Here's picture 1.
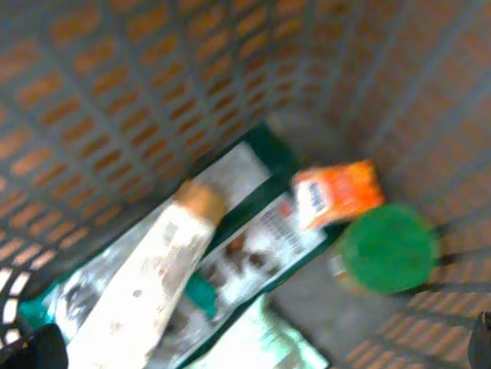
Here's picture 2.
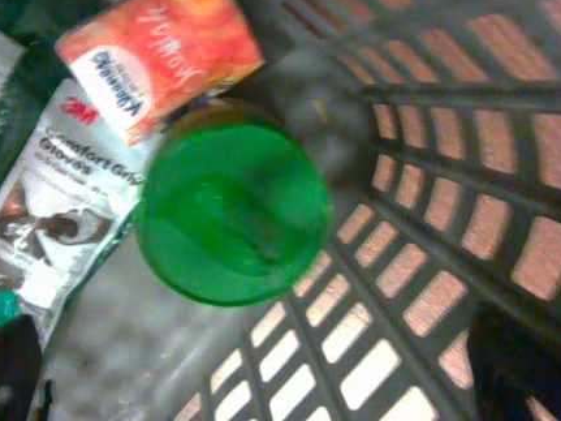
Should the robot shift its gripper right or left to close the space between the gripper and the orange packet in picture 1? Right
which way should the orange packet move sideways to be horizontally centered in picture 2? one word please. Right
